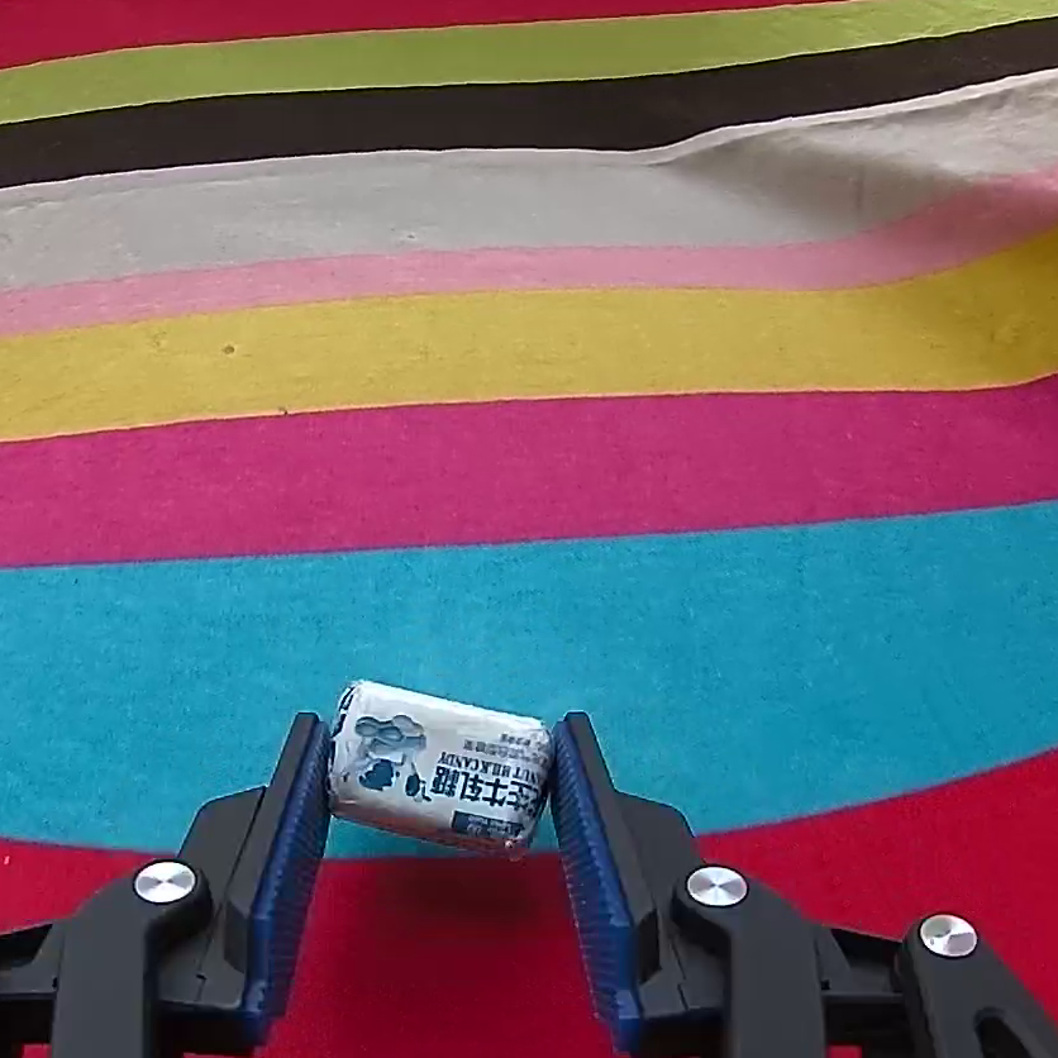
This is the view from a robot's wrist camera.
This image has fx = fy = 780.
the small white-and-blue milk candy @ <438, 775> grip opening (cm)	2.1
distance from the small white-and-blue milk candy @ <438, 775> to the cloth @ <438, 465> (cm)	8.5
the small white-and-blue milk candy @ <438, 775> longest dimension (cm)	3.2
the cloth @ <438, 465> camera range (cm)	17.8
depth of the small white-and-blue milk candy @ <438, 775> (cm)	11.1
